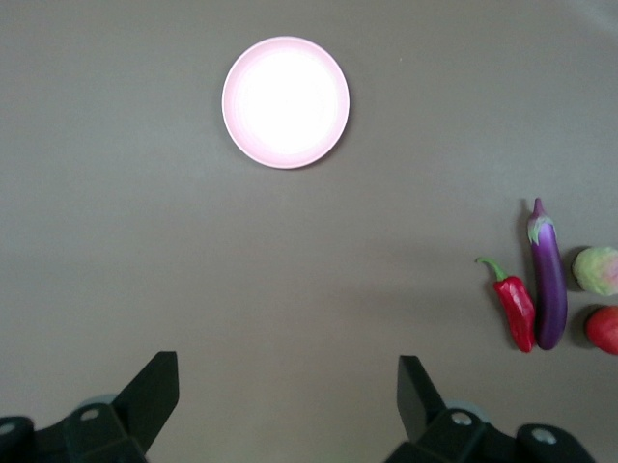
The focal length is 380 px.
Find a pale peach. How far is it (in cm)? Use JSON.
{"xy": [598, 270], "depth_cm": 56.7}
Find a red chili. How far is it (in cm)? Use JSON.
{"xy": [518, 311], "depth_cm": 59.8}
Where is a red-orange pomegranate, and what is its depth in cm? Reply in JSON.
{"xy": [603, 329], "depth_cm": 58.4}
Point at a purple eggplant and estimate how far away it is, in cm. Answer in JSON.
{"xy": [548, 285], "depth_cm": 59.3}
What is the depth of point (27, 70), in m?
0.611
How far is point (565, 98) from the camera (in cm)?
59.3
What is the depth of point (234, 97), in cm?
59.0
